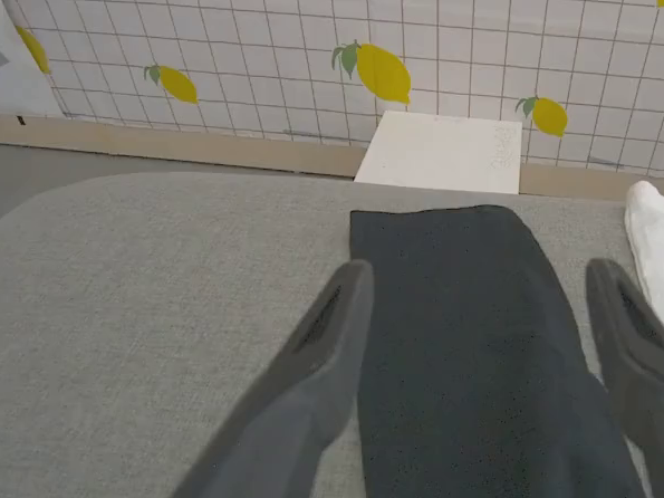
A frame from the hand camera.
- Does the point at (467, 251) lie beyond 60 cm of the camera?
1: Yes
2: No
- 2: No
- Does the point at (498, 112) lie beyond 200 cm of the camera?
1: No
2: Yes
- 1: No
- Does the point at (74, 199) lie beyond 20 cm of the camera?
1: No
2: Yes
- 2: Yes
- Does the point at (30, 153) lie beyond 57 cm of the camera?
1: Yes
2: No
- 1: Yes
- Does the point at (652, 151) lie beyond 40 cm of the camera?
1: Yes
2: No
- 1: Yes
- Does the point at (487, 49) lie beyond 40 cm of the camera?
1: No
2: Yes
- 2: Yes
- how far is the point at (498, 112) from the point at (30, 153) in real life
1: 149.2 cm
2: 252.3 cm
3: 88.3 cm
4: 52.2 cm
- 3: 88.3 cm
